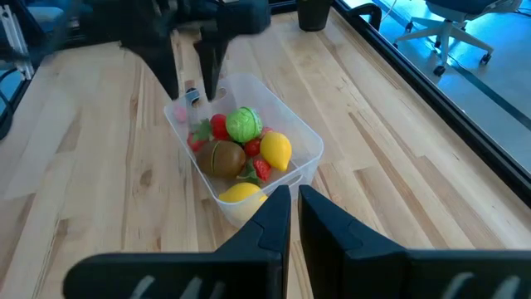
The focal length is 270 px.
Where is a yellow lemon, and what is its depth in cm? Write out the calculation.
Location: (275, 145)
Endpoints: (271, 164), (281, 133)
Apparent span = sqrt((281 - 271)**2 + (164 - 133)**2) = 33 px
True span ~ 4.1 cm
Depth = focal length * true span / apparent span = 270 * 4.1 / 33 = 33.5 cm
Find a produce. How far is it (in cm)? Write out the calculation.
Location: (220, 159)
Endpoints: (197, 159), (245, 159)
Apparent span = 245 - 197 = 48 px
True span ~ 6.6 cm
Depth = focal length * true span / apparent span = 270 * 6.6 / 48 = 37.1 cm
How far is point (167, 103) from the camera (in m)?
0.50
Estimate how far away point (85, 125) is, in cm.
46.9
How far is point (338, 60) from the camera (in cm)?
56.4
